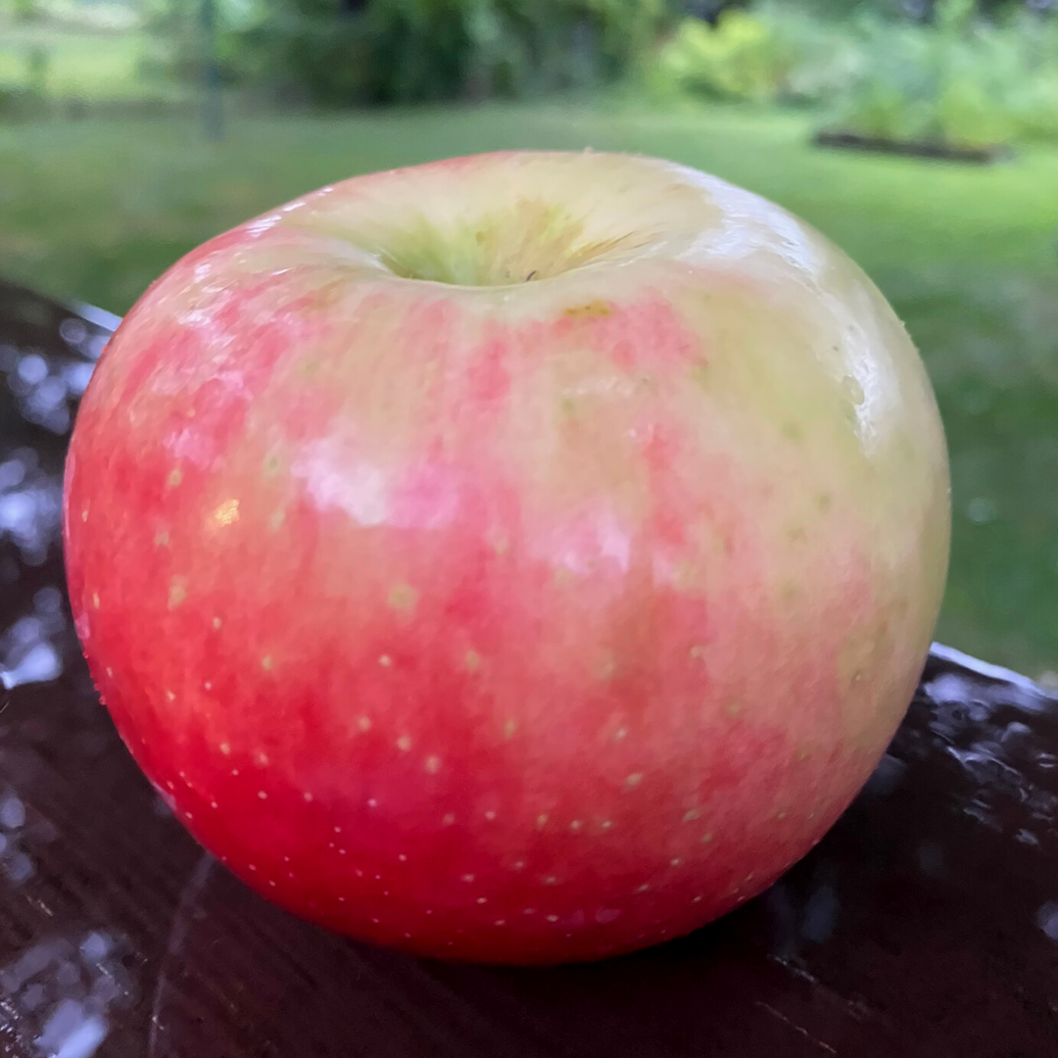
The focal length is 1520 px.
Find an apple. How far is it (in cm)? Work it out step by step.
Position in the image: (509, 546)
Edge pixels: (71, 584), (947, 507)
Apparent size = sqrt((947 - 71)^2 + (584 - 507)^2) = 879 px
True size: about 8.0 cm
Distance from the camera = focal length * true size / apparent size = 1520 * 8.0 / 879 = 13.8 cm
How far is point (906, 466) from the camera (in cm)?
14.5
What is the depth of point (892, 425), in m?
0.14
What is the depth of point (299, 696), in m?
0.14
